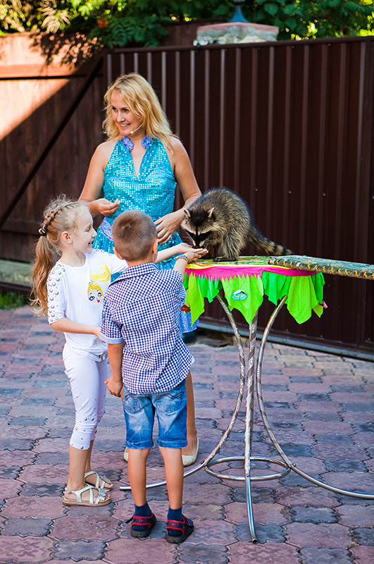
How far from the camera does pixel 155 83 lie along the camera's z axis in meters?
6.23

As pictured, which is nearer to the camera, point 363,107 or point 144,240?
point 144,240

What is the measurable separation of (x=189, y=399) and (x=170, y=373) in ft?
3.01

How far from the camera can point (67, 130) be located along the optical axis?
24.3 feet

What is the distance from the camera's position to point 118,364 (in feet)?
8.83

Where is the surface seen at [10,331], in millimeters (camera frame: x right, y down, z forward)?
(-1729, 488, 6344)

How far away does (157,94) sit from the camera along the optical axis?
20.5ft

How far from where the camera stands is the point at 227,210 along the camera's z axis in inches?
131

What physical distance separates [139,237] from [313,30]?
5.12 metres

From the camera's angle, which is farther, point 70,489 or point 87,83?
point 87,83

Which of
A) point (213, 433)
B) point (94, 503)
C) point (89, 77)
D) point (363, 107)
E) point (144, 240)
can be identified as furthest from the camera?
point (89, 77)

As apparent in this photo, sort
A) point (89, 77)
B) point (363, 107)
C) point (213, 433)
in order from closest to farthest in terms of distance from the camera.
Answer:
point (213, 433) < point (363, 107) < point (89, 77)

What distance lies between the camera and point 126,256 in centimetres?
258

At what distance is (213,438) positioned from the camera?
3865mm

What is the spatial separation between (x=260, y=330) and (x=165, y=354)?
356 centimetres

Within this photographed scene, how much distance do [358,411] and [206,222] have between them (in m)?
1.91

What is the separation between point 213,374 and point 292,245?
1.38 meters

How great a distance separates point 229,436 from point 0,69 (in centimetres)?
591

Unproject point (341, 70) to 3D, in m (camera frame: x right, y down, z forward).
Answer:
(1.24, -1.69, 5.16)

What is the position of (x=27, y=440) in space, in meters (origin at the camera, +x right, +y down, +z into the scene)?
(-0.94, 0.94, 3.83)

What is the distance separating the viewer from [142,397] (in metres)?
2.65

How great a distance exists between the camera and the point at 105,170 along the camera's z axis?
11.7 ft

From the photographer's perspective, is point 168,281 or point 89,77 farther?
point 89,77
